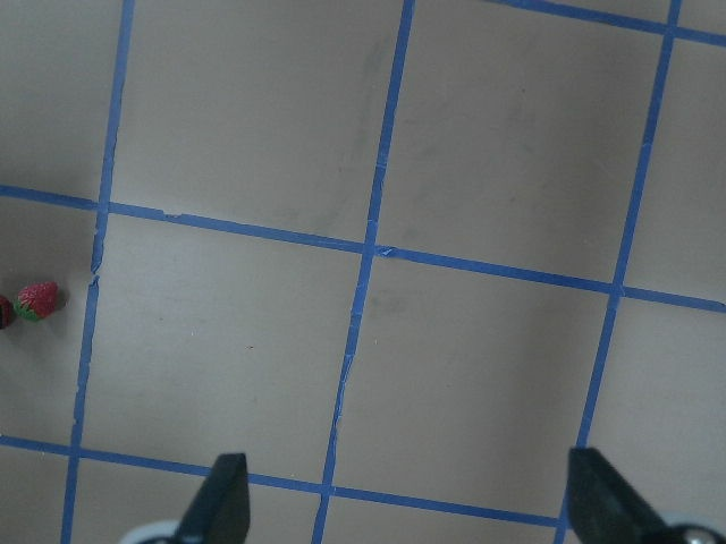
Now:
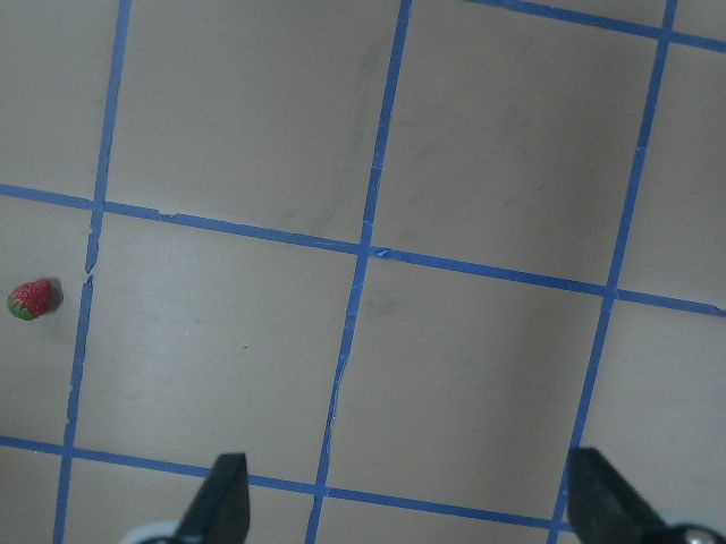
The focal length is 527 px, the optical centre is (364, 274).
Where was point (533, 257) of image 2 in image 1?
[539, 255]
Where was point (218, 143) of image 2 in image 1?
[222, 143]
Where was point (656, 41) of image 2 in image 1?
[661, 37]
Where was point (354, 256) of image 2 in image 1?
[359, 255]
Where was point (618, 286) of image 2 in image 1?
[625, 283]
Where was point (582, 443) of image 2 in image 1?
[588, 442]
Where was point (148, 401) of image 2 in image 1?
[154, 402]
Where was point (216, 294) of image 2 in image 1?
[221, 294]
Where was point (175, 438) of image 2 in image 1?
[181, 438]
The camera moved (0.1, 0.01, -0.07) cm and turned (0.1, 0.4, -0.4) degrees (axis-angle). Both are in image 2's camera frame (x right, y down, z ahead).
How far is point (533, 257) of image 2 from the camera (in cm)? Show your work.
In image 1: (539, 255)
Lens distortion: small
With the camera's turn undone = (539, 255) rotated by (-0.1, -0.4, 0.4) degrees = (535, 257)
Disparity in x = 535 - 533 = 2 px, too small to triangulate
Depth by eye ≈ 49.4 cm
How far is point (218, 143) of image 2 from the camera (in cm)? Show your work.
In image 1: (222, 143)
Lens distortion: small
With the camera's turn undone = (222, 143) rotated by (-0.1, -0.4, 0.4) degrees = (219, 143)
Disparity in x = 219 - 218 = 1 px, too small to triangulate
Depth by eye ≈ 47.4 cm
